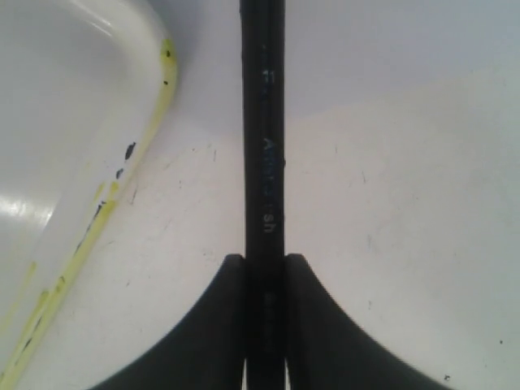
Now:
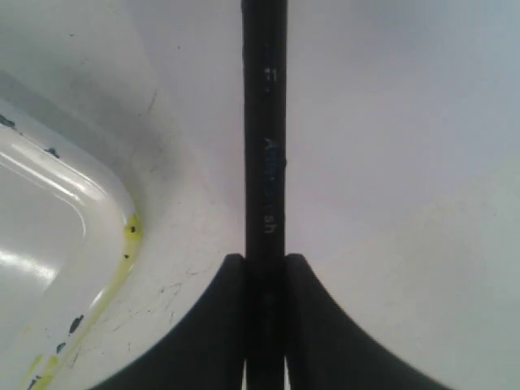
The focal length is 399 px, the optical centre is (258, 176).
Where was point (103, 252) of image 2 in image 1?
[144, 82]
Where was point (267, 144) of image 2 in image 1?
moved
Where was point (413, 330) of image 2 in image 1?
[455, 166]
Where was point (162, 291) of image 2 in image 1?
[203, 128]
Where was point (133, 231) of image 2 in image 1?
[169, 55]
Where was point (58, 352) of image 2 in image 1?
[117, 177]
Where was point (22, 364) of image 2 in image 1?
[88, 194]
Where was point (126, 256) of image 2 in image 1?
[165, 82]
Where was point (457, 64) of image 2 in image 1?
out of view
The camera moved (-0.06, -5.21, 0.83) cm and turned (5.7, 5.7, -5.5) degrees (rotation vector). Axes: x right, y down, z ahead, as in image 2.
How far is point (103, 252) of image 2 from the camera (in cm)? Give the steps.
Same point in image 1: (144, 82)
Lens distortion: small
With the camera's turn undone = (144, 82) rotated by (-5.7, -5.7, 5.5) degrees = (110, 108)
Disparity in y = 108 - 252 = -144 px
Pixels from centre = 108 - 176 = -68 px
Depth = (focal length × move down - pixels from centre × move ahead) / disparity = (399 × (-5.21) - (-68) × 0.83) / (-144) = (-2078.79 - (-56.44)) / (-144) = -2022.35 / (-144) = 14.0 cm
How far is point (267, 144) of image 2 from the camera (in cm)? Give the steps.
Same point in image 1: it moved, so can't triangulate
Depth ≈ 9.9 cm
